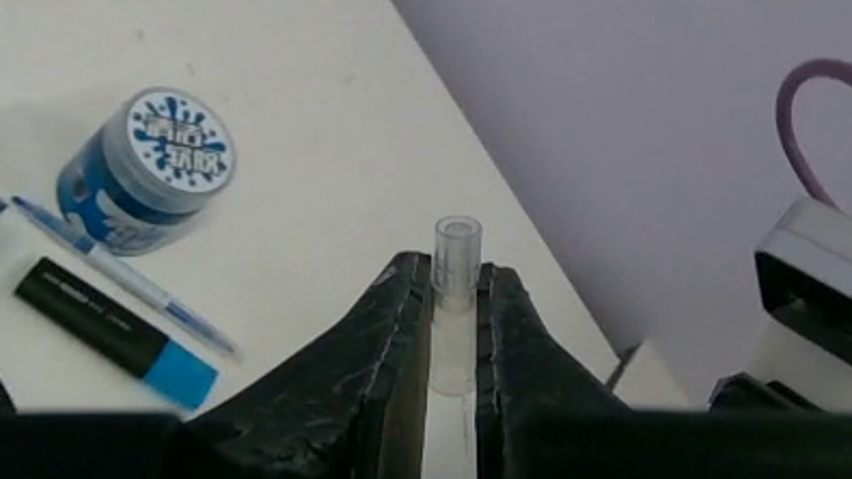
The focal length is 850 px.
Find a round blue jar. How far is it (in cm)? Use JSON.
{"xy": [134, 188], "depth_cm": 40.7}
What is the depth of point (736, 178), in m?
0.732
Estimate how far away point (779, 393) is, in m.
0.258
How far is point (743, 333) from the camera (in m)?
0.771
